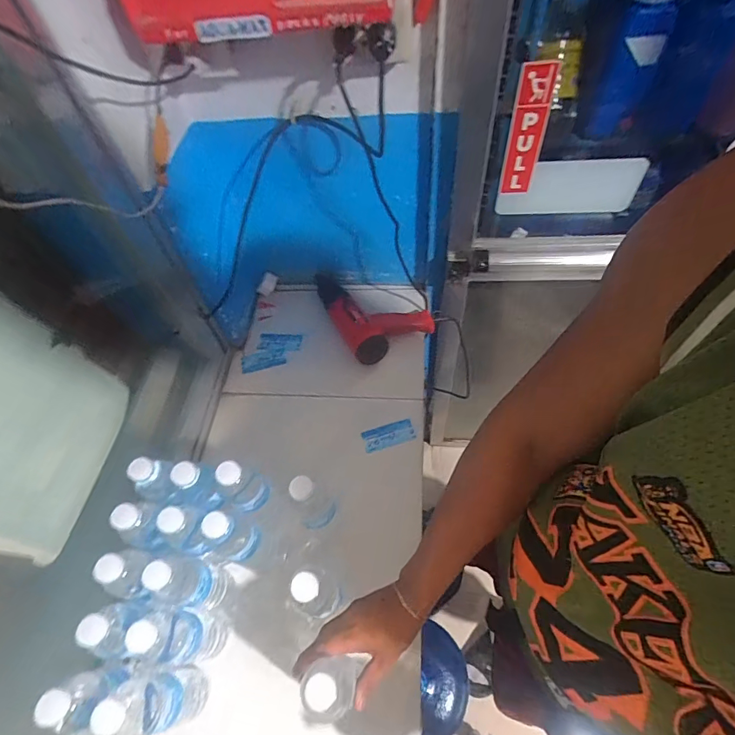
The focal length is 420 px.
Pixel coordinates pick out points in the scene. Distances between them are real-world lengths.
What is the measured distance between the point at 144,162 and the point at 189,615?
649 millimetres

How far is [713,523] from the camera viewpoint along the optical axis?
0.753 feet

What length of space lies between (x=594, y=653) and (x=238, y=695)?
20.03 inches

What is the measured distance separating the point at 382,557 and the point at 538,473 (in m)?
0.373

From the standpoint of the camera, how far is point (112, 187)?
57.0 centimetres

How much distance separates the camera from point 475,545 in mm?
498

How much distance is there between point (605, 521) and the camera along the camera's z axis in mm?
309

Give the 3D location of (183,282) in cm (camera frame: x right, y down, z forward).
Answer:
(-33.3, -15.4, 75.9)

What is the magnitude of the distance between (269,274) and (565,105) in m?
1.688

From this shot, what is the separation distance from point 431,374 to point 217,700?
0.879 meters

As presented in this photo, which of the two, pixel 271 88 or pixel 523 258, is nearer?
pixel 271 88

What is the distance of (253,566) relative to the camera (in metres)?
0.690

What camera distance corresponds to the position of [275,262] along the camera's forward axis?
3.292ft

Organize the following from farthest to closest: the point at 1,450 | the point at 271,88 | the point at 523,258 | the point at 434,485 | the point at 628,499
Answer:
the point at 434,485, the point at 523,258, the point at 271,88, the point at 1,450, the point at 628,499

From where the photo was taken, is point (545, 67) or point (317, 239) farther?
point (317, 239)

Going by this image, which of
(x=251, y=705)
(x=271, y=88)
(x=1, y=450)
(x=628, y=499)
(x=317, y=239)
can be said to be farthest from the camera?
(x=317, y=239)

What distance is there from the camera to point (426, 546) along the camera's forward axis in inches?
20.59

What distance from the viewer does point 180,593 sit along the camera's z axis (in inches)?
22.25

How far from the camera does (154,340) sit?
39.19 inches

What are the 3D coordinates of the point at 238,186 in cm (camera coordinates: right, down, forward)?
(-24.9, -35.1, 81.3)

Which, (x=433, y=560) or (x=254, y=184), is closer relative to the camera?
(x=433, y=560)

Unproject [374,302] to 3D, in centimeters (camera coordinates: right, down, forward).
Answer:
(1.8, -16.2, 104.2)

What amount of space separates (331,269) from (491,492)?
71.2cm
